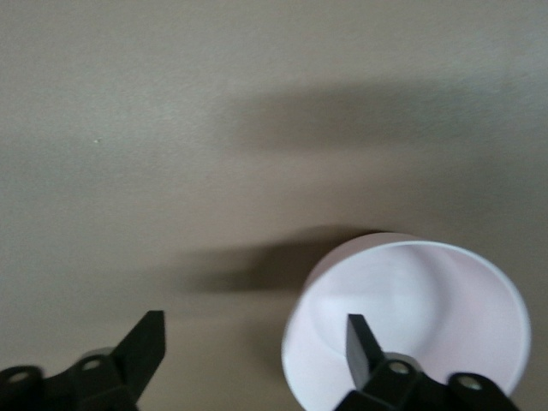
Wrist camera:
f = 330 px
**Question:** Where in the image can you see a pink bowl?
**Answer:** column 427, row 300

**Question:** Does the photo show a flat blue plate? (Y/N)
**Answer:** N

